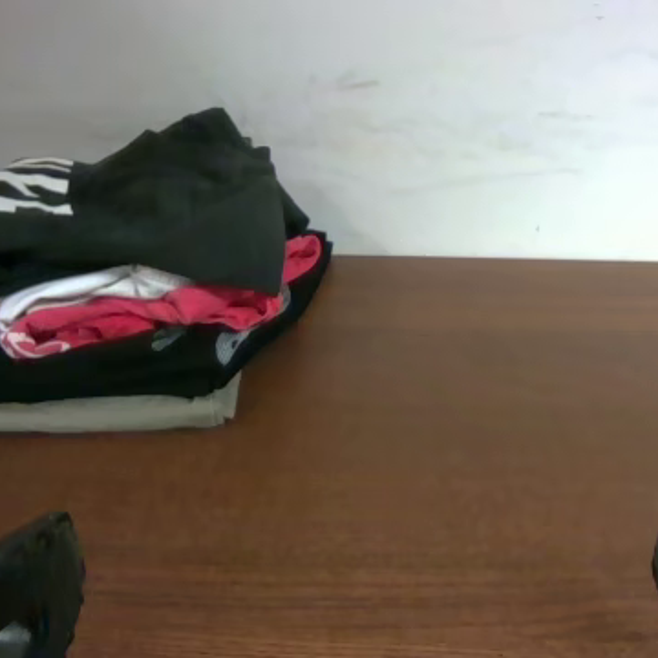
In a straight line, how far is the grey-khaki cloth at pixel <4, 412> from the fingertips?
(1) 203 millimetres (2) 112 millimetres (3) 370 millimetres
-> 3
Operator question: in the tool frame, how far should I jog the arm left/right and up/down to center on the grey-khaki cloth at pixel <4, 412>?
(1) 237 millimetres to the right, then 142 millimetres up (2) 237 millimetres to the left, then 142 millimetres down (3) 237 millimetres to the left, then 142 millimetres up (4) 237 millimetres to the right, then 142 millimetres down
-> 2
